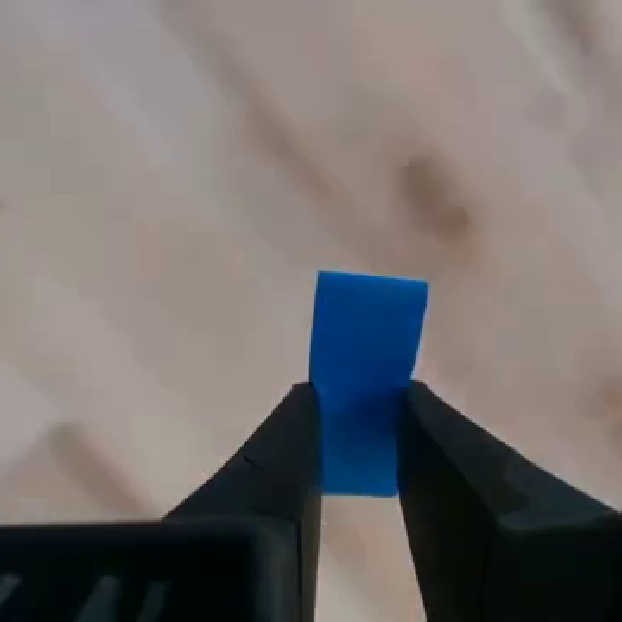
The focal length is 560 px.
Question: how wide the blue eraser is? (Unit: millimeters) Reply in plain English.
Answer: The estimated width of the blue eraser is 17 millimeters.

Question: Give the depth of the blue eraser relative to the camera. (Unit: millimeters) Reply in plain English.
Answer: The blue eraser lies at roughly 95 millimeters from the camera.

